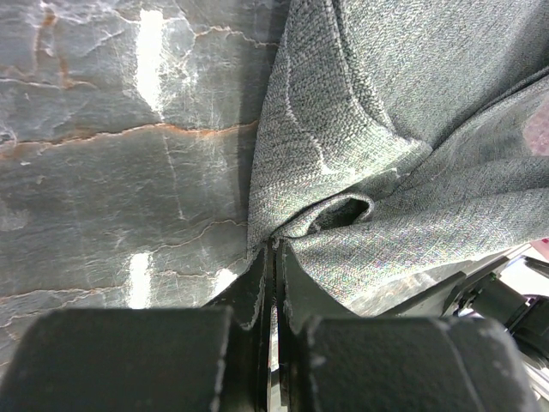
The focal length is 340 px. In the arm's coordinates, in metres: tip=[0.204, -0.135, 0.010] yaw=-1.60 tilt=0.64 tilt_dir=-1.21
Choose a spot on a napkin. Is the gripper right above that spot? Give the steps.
Napkin: at (386, 129)
Spot straight below the gripper: (267, 241)
Offset right in the image ~ 0.031 m
Offset up in the image ~ 0.057 m
Image right, in the arm's axes = (cos(yaw), sin(yaw)) = (cos(-1.60), sin(-1.60)) = (-0.029, -1.000)
Image up, in the arm's axes = (-sin(yaw), cos(yaw)) = (1.000, -0.029)
Move = offset right * image right + offset up * image up = 0.031 * (-0.029, -1.000) + 0.057 * (1.000, -0.029) = (0.056, -0.033) m
Goal = tip + move = (0.204, -0.135) + (0.056, -0.033) = (0.260, -0.168) m
Length of the move = sqrt(0.056**2 + (-0.033)**2) = 0.065 m
Lined up (within 0.02 m)? 0.065 >= 0.02, so no
